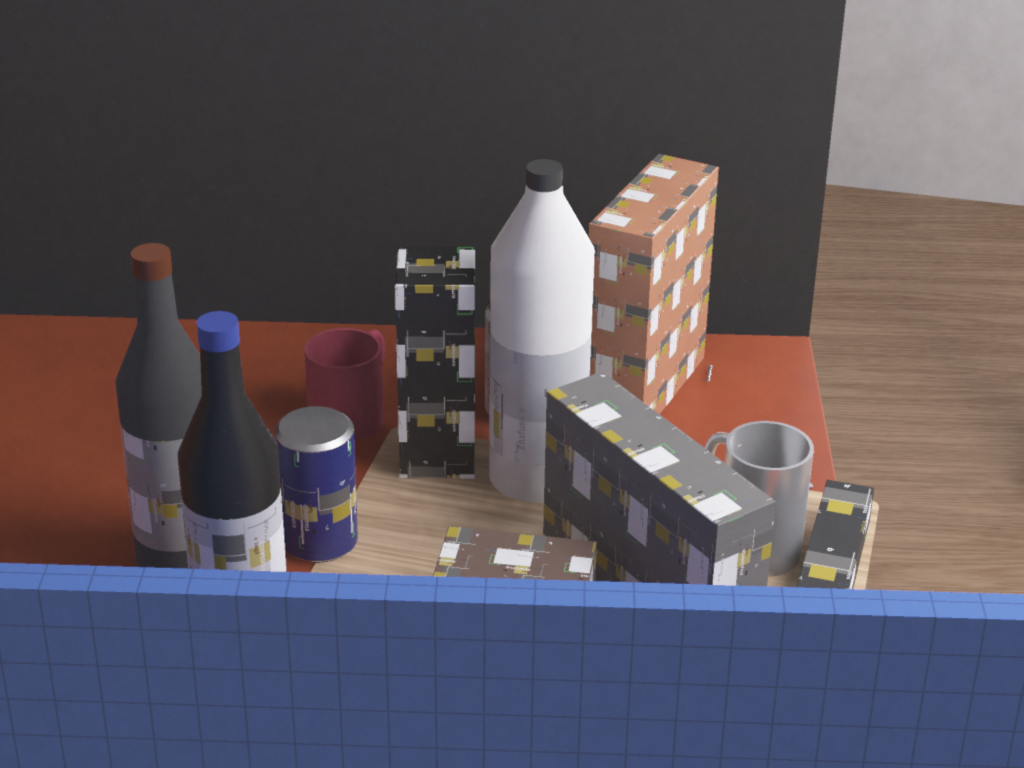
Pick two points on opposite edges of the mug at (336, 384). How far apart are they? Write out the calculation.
Actual size ≈ 7.0 cm
Opposite edges: (306, 384), (382, 384)
Size in pixels = 382 - 306 = 76 px
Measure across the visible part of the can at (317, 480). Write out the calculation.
Actual size ≈ 13.2 cm
Opposite edges: (311, 407), (325, 561)
Size in pixels = √((325 - 311)² + (561 - 407)²) = 155 px
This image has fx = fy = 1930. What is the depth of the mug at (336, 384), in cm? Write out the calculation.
Depth = focal length × actual size / size in pixels = 1930 × 7.0 / 76 = 177.8 cm
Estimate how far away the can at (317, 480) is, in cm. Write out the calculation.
Depth = focal length × actual size / size in pixels = 1930 × 13.2 / 155 = 164.4 cm
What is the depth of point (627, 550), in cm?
157.9
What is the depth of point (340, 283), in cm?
205.4
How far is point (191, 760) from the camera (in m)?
1.013
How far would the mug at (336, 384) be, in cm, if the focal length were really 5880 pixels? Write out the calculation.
Depth = focal length × actual size / size in pixels = 5880 × 7.0 / 76 = 541.6 cm
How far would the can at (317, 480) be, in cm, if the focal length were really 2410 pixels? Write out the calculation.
Depth = focal length × actual size / size in pixels = 2410 × 13.2 / 155 = 205.2 cm
